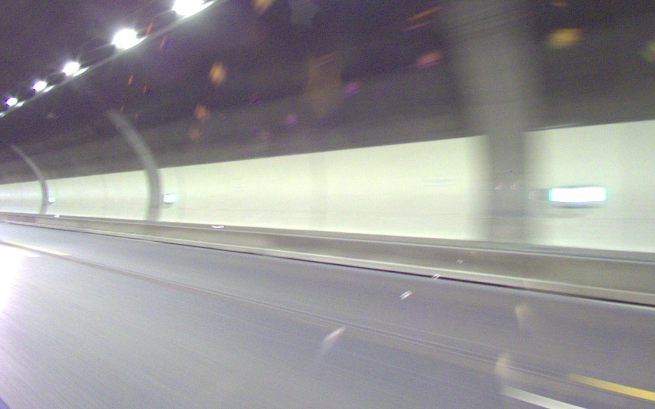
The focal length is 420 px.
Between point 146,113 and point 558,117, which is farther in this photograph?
point 146,113

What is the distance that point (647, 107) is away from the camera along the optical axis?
9542 mm

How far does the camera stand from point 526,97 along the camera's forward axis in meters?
10.8

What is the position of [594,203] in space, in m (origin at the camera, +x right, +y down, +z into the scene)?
(6.59, -0.02, 10.50)

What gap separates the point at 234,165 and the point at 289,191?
371cm

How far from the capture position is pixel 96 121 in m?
24.0

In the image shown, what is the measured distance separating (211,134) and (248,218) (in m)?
4.25

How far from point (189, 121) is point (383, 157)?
10.3 m

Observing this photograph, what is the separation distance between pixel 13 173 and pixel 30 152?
984 centimetres

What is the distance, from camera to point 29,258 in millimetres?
9564

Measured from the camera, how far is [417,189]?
13544 millimetres

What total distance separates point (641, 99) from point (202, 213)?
59.0 feet

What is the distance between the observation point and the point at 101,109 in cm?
2274

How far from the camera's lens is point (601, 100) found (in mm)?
10009

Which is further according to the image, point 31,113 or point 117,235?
point 31,113

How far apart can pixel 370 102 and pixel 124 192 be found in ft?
65.9

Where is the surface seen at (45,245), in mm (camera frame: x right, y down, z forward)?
(-8428, 1190, 12305)

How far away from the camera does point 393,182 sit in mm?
14087

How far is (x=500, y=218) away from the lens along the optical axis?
38.8 feet

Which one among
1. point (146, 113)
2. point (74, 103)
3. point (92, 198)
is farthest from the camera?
point (92, 198)

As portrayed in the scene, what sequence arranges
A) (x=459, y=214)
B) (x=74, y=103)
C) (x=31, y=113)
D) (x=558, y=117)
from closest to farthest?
(x=558, y=117) → (x=459, y=214) → (x=74, y=103) → (x=31, y=113)

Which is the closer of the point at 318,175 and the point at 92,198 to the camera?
the point at 318,175

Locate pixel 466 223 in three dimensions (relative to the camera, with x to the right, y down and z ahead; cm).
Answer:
(409, 54, 1241)
